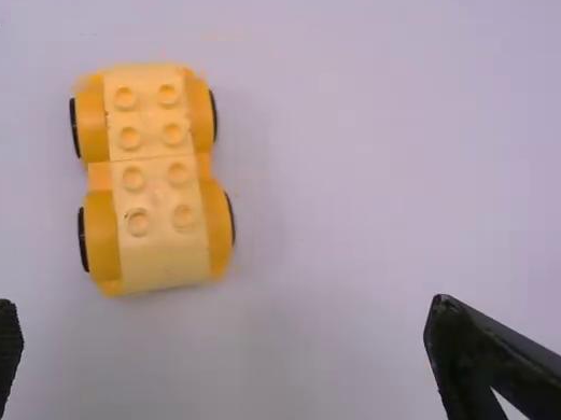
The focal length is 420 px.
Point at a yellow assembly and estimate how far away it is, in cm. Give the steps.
Location: (156, 221)
Edge pixels: (132, 64), (164, 287)
Size in the image = sqrt((164 - 132)**2 + (287 - 64)**2) = 225 px
Physical size ~ 8.9 cm
Depth = focal length * physical size / size in the image = 420 * 8.9 / 225 = 16.6 cm
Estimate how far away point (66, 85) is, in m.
0.201
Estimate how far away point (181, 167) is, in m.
0.158
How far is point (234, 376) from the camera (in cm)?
18.0
